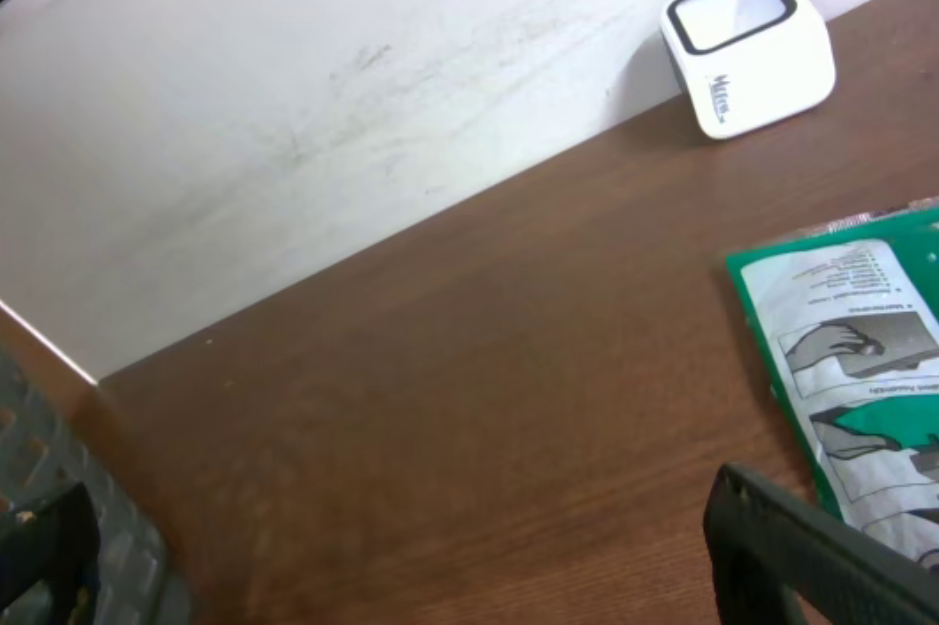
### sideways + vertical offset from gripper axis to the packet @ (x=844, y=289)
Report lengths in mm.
Right: 212 millimetres; down: 37 millimetres

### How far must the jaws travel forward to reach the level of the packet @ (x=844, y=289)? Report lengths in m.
About 0.170 metres

